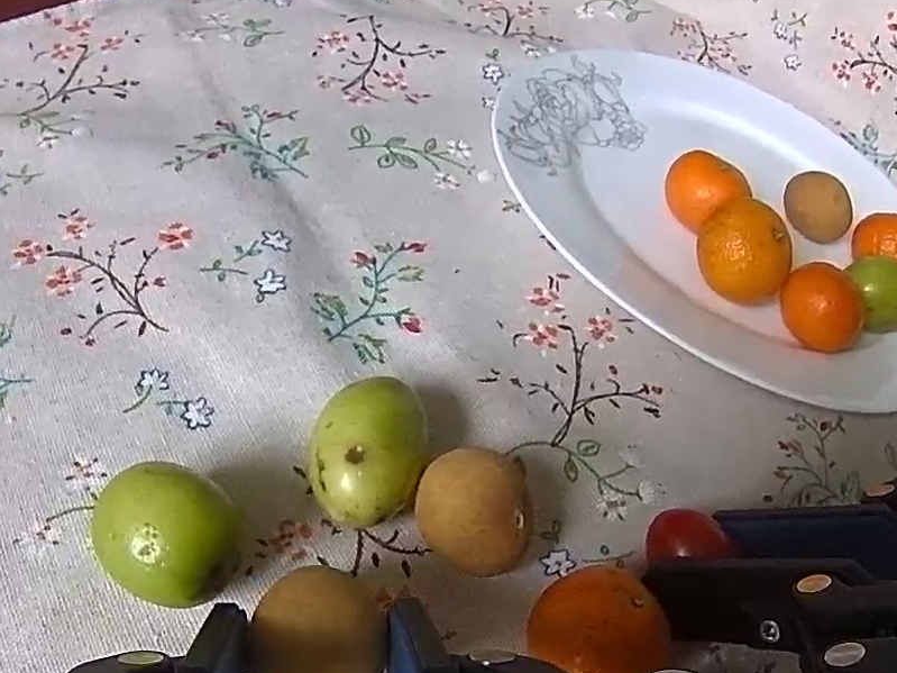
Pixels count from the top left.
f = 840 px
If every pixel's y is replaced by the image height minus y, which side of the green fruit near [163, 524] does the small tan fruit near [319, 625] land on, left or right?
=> right
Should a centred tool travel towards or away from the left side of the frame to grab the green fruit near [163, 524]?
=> towards
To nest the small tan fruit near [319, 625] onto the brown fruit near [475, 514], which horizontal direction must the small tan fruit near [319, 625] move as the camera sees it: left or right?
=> right
